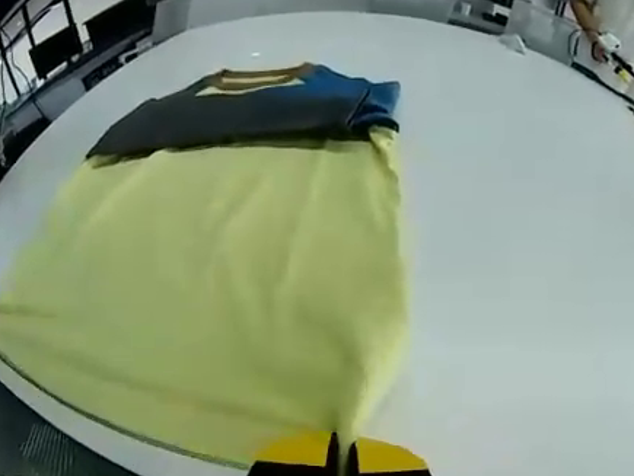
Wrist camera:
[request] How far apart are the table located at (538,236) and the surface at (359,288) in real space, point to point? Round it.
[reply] Approximately 15 cm.
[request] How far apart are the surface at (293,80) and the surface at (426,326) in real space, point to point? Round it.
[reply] Approximately 33 cm.
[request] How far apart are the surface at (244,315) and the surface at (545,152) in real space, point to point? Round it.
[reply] Approximately 34 cm.
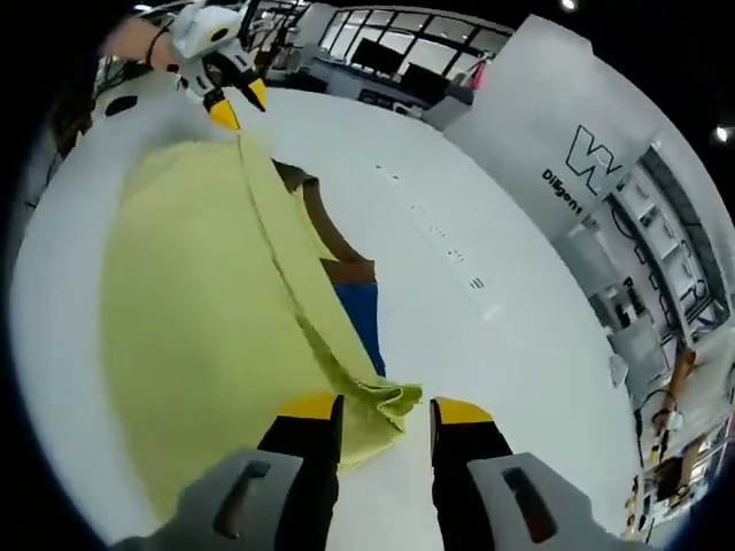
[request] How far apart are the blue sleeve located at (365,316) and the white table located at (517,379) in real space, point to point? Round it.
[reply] Approximately 18 cm.
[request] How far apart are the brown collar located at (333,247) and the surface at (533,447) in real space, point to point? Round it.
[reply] Approximately 29 cm.
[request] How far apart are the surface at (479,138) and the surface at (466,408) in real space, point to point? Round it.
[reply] Approximately 273 cm.
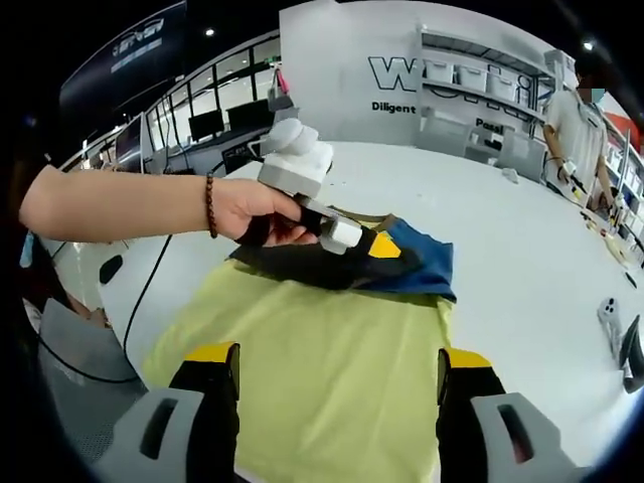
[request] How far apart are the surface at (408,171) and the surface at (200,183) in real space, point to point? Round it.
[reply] Approximately 62 cm.
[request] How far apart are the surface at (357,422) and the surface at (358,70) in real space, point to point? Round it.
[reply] Approximately 291 cm.
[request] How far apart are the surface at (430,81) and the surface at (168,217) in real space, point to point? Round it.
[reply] Approximately 212 cm.
